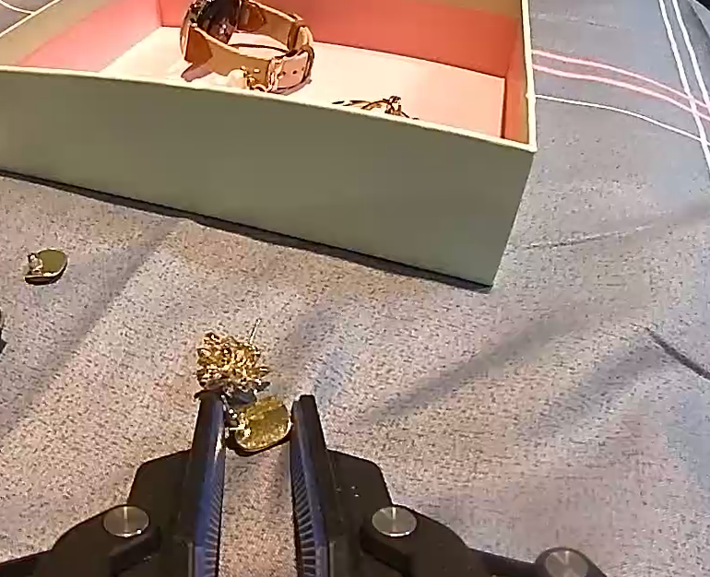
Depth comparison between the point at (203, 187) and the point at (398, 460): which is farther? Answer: the point at (203, 187)
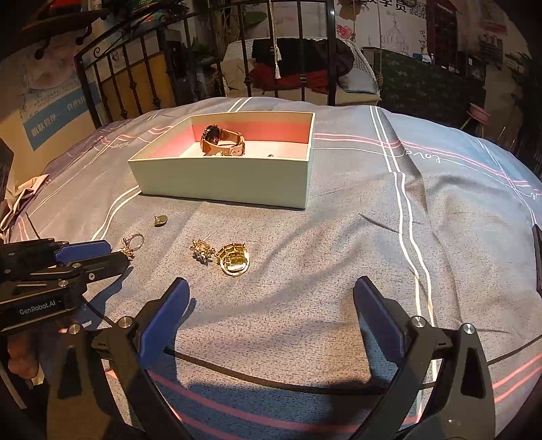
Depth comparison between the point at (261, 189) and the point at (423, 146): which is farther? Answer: the point at (423, 146)
